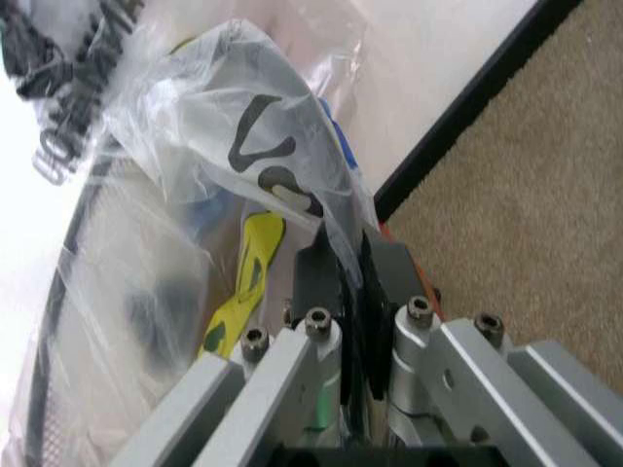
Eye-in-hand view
Input: Is the surface at (335,53) nearer the camera than the surface at (319,217) is? Yes or no?
Output: No
Input: What's the z-distance of the surface at (318,161) from the camera? No need to be exact.
Output: 4 in or so.
Input: Find the distance between the surface at (129,60) and the camera. No need to be exact.
Output: 12 in.
Input: Q: distance between the surface at (335,53) and the surface at (129,60)? No need to be exact.
Output: That's roughly 9 in.
